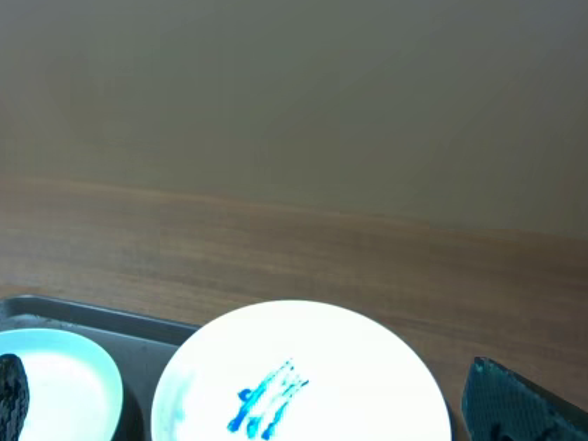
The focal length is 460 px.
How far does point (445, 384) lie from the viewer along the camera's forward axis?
1.178 ft

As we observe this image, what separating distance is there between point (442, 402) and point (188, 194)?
489 millimetres

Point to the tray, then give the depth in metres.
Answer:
(41, 308), 0.402 metres

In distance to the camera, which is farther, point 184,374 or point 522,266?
point 522,266

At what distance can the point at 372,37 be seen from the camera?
542mm

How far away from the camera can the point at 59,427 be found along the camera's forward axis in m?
0.29

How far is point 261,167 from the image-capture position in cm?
64.3

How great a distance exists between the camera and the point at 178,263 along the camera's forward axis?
0.50 metres

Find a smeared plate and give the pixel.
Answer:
(301, 389)

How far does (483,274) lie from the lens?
50.7cm

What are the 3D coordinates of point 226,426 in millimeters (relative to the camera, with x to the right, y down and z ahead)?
(-45, 134, 295)

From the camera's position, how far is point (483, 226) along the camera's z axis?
23.91 inches

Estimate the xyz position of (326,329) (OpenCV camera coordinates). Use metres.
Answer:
(0.024, 0.084, 0.360)

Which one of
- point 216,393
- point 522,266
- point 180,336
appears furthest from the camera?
point 522,266

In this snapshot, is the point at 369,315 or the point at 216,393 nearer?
the point at 216,393

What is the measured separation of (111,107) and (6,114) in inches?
8.46

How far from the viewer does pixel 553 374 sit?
0.38 metres

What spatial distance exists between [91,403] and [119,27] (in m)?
0.51

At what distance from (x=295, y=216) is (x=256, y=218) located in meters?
0.05
